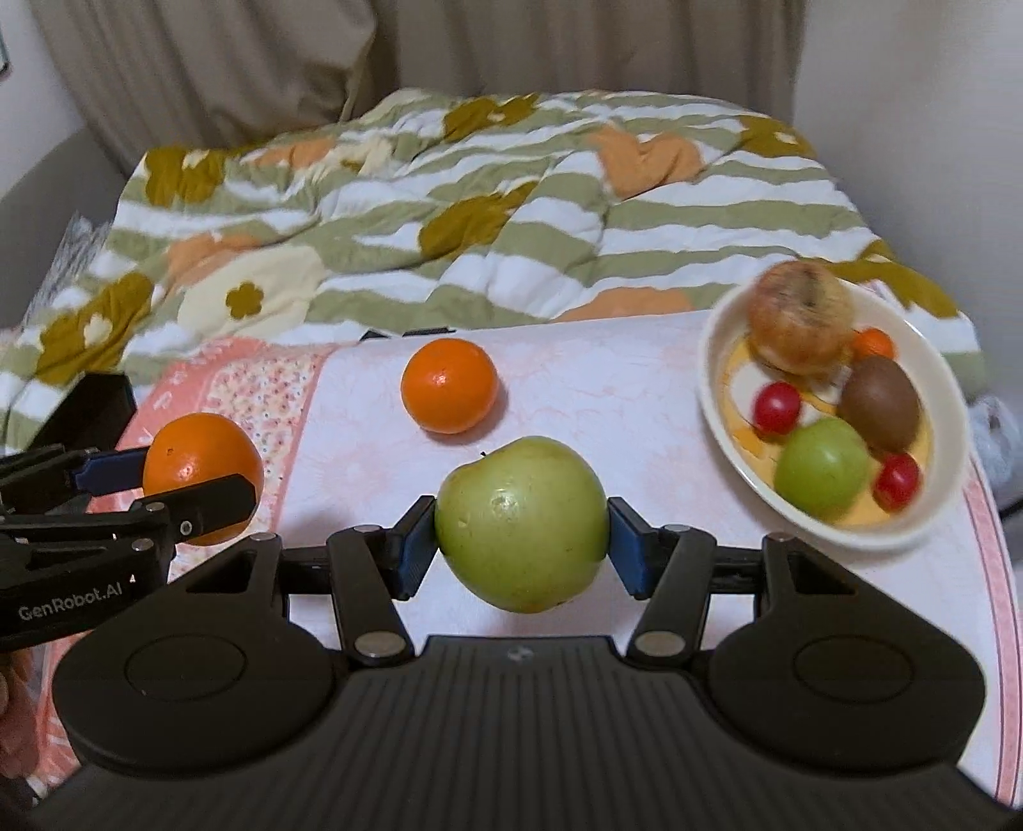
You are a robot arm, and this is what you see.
Looking from the camera, where would a wedge on the green apple @ <822, 472> stop it from drifting sideways into the large blemished apple @ <520, 520>, right or left?
Answer: left
If depth keying removed only the more distant of the green apple @ <822, 472> and the large blemished apple @ <520, 520>, would the large blemished apple @ <520, 520> stay in the picture?
Answer: yes
After a left-right flip of the image, is the large blemished apple @ <520, 520> to the right or left of the green apple @ <822, 472>?
Answer: right
